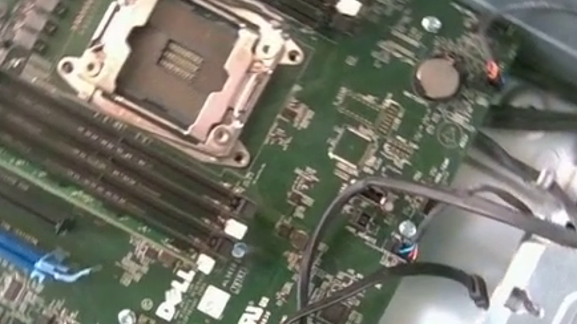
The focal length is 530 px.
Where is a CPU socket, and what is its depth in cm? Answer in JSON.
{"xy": [178, 64], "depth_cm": 25.2}
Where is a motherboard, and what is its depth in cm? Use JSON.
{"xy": [122, 72], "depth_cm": 25.0}
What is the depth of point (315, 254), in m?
0.245
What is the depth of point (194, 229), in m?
0.245
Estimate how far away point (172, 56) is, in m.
0.252
